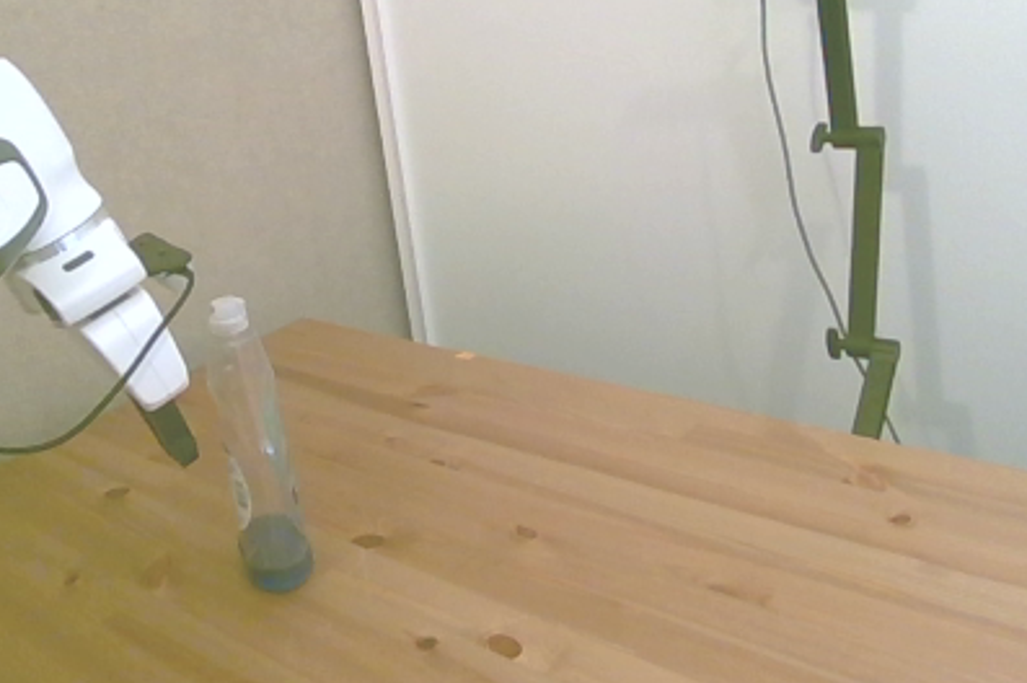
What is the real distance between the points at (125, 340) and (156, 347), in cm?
2.1
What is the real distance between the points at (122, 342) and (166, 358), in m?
0.03
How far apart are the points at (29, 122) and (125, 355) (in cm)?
16.9
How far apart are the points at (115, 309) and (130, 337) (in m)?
0.02
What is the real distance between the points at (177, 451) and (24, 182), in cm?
26.2
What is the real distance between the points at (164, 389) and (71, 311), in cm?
8.2
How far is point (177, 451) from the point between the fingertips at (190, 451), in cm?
2.0
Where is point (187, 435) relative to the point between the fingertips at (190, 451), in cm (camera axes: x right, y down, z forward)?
0.3, -1.6, -1.8
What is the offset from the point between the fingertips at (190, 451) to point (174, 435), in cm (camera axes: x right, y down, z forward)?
-0.6, -1.8, -2.5
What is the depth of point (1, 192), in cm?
63.0
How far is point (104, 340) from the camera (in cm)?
67.3
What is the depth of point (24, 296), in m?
0.71
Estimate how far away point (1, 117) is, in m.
0.66
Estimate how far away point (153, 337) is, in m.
0.69
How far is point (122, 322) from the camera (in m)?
0.68
